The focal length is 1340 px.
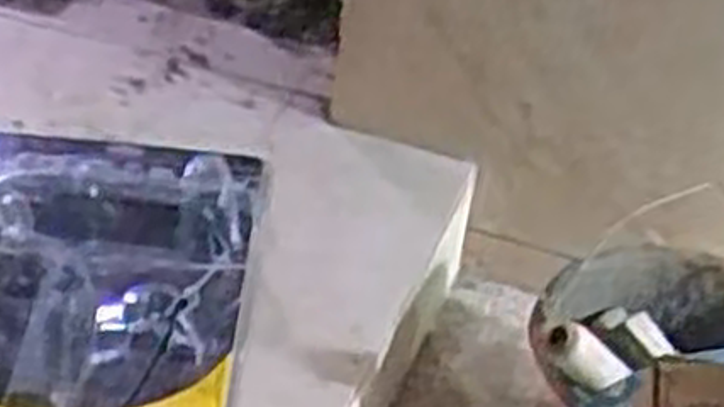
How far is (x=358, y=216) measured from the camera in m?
1.242

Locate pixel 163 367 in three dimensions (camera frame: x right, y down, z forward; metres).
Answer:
(-0.152, 0.126, 1.019)

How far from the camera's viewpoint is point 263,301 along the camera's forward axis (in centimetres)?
112.0

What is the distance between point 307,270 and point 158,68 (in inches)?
13.47

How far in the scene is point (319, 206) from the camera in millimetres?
1250

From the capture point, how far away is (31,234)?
3.582 feet

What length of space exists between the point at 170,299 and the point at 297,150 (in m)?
0.299

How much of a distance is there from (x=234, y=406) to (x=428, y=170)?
37.5 cm

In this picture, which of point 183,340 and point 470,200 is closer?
point 183,340

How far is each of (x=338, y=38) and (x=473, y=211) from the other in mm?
236

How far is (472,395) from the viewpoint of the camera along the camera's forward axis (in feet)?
4.058

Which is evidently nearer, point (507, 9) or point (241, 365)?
point (241, 365)

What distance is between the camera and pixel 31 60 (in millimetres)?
1363

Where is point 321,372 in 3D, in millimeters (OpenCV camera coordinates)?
(-32, 135, 1068)

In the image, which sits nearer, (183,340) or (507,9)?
(183,340)

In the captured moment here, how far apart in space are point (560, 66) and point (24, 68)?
0.527m

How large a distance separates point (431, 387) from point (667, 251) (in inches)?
9.48

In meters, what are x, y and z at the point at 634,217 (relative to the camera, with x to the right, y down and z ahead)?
(0.232, 0.014, 1.191)

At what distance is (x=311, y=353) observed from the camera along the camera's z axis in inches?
42.50

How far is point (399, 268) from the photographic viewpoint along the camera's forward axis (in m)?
1.168

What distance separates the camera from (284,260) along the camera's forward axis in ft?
3.831
